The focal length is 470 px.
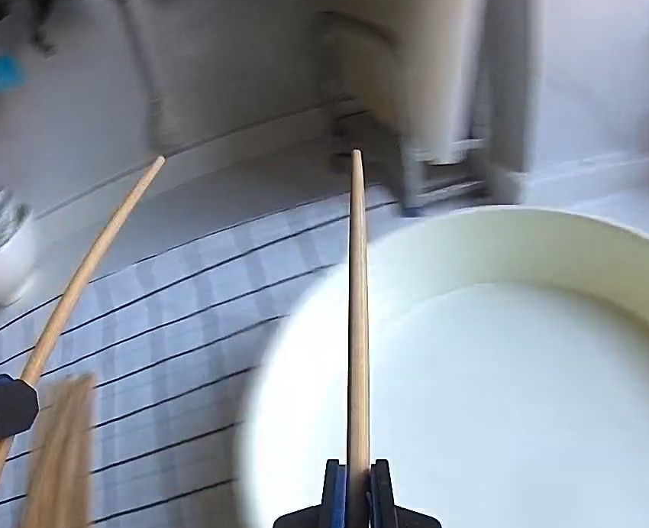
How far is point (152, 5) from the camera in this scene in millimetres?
437

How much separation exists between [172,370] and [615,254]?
0.33 meters

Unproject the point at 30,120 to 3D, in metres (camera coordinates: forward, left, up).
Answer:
(0.462, 0.344, 0.190)

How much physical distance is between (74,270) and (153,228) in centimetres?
10.4

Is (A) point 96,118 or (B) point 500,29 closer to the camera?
(B) point 500,29

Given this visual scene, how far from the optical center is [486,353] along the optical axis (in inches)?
10.56

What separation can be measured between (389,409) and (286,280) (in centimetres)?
16.5

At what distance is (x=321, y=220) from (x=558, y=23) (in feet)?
0.84

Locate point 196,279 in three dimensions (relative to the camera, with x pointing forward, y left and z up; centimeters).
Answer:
(40.0, 11.1, -1.0)

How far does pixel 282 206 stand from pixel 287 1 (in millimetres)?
247

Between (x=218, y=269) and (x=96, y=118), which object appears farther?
(x=96, y=118)

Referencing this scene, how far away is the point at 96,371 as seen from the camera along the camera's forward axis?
35.4cm

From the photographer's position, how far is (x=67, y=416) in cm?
32.0

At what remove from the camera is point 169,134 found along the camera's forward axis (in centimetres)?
52.5

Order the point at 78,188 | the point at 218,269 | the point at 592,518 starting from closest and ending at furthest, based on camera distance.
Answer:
the point at 592,518, the point at 218,269, the point at 78,188

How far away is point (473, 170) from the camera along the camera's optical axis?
0.42 metres

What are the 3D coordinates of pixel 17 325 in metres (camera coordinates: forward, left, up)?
(0.402, 0.312, -0.044)

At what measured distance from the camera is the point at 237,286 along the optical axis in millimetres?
392

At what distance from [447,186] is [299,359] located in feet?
0.81

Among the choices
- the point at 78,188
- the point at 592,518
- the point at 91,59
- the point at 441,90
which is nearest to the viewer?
the point at 592,518

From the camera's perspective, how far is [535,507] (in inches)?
7.54

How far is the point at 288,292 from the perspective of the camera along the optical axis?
0.38 m
